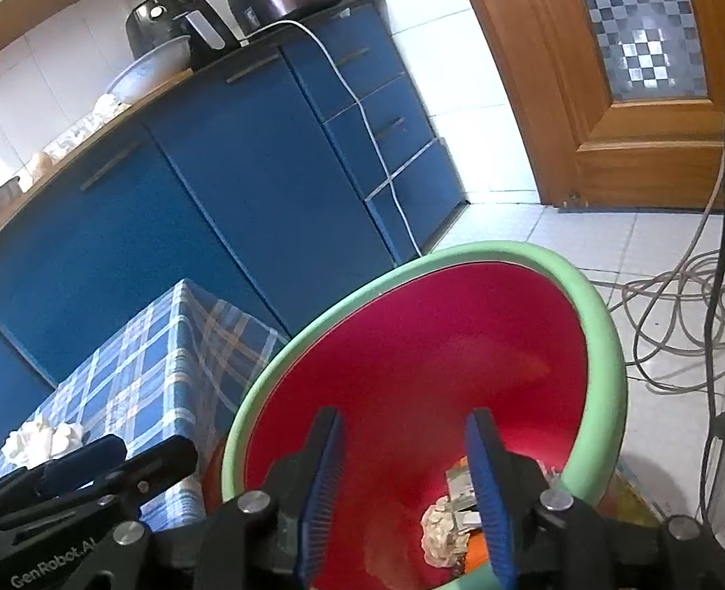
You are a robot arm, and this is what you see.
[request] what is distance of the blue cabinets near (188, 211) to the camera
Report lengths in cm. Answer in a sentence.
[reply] The blue cabinets near (188, 211) lies at roughly 82.6 centimeters from the camera.
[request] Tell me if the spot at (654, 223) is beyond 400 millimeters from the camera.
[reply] yes
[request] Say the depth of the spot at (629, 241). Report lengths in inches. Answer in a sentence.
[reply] Relative to the camera, the spot at (629, 241) sits at a depth of 37.3 inches.
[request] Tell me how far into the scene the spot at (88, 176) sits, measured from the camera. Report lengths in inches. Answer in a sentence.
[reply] The camera is separated from the spot at (88, 176) by 26.3 inches.
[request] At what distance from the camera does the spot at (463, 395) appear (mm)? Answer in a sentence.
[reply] From where the picture was taken, the spot at (463, 395) is about 377 millimeters away.
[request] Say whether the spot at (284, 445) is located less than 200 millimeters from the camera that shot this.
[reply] no
